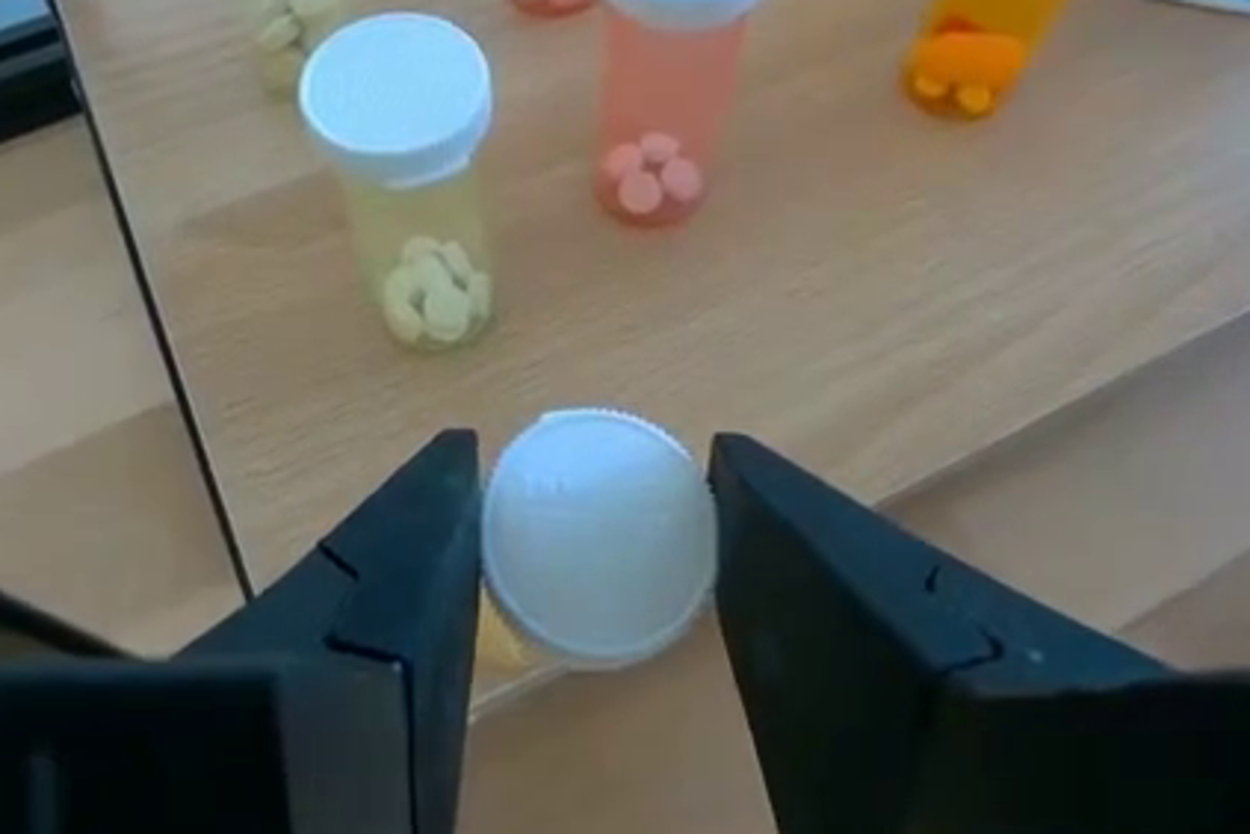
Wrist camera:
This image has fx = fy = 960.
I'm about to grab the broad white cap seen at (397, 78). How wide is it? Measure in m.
About 0.025 m
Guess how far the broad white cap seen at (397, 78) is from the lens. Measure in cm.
About 13.2 cm
